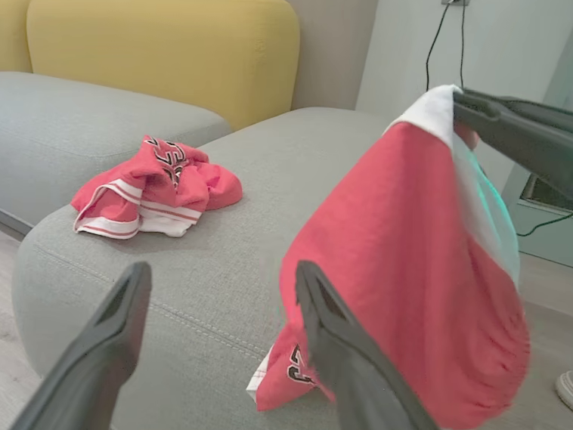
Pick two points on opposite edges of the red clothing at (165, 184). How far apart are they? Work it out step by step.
True size ≈ 19.3 cm
Endpoints: (88, 232), (208, 158)
Apparent size = √((208 − 88)² + (232 − 158)²) = 141 px
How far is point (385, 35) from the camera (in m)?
1.272
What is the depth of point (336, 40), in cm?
120.4
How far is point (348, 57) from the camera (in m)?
1.213
